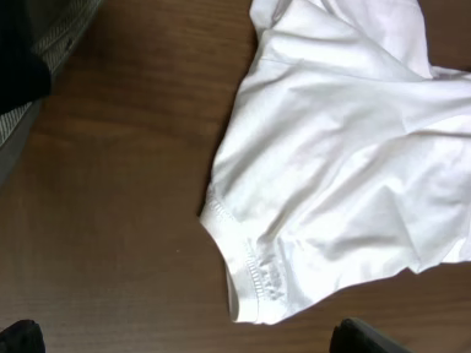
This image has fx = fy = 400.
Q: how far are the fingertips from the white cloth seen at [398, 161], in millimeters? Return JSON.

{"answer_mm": 355}

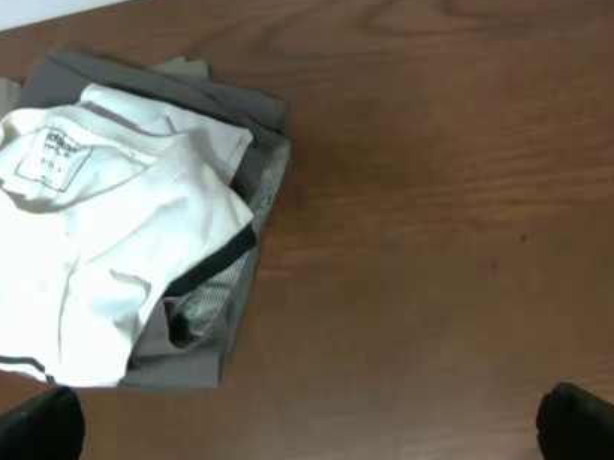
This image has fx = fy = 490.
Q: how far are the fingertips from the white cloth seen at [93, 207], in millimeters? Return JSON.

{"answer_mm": 274}

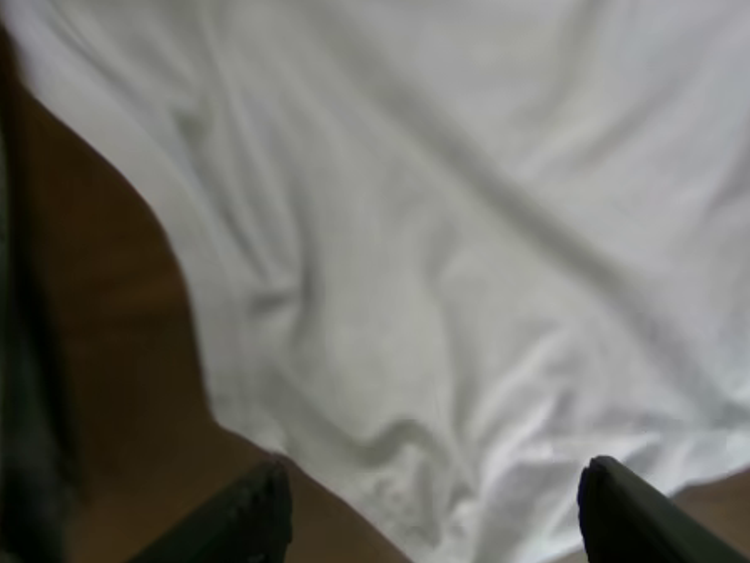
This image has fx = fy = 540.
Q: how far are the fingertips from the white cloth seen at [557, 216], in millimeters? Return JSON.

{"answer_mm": 176}

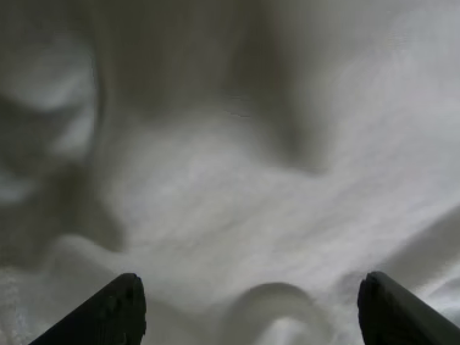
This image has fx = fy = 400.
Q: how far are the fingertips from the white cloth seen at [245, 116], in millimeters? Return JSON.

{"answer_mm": 43}

